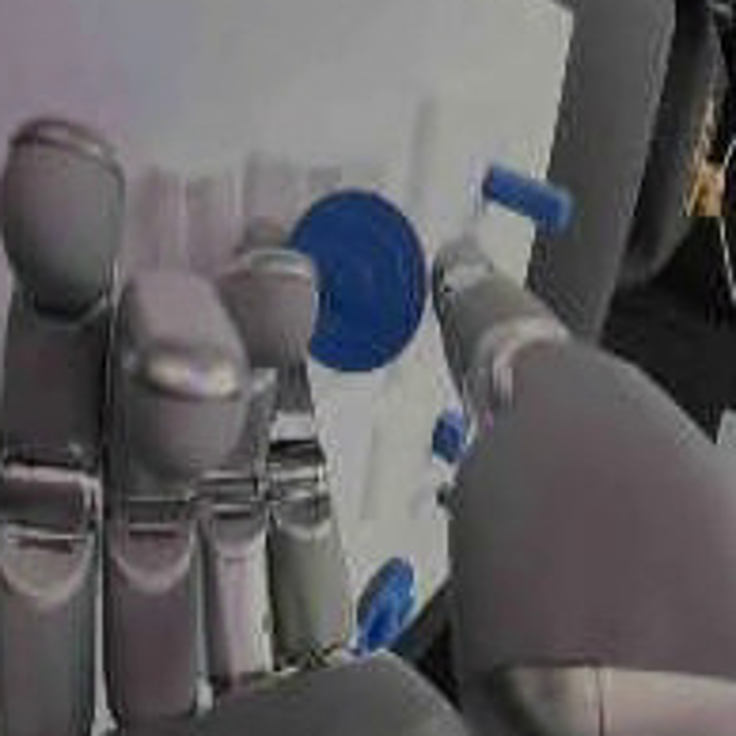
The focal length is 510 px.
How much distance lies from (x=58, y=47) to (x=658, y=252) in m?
1.550

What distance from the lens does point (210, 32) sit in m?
0.117

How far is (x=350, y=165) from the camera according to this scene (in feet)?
0.566

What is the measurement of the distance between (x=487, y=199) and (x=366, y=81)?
10.0 cm

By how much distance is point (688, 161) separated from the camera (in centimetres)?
128.1

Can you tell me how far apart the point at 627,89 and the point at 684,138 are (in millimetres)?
1064

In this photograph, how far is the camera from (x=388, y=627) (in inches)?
12.35

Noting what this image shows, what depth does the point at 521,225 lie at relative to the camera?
12.38 inches

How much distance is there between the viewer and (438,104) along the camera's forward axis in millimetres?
199

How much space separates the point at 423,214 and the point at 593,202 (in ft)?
0.994

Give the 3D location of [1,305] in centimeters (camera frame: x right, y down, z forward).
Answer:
(-8.4, -1.2, 9.9)

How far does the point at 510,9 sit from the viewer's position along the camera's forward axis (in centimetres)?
22.3

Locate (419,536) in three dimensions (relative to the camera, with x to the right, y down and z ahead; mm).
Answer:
(37, 96, 353)

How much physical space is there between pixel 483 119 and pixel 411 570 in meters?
0.246

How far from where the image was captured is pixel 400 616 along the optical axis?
0.325 metres

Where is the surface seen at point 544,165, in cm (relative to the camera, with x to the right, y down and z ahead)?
(11.5, -10.6, 31.2)

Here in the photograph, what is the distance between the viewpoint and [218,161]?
0.434 feet
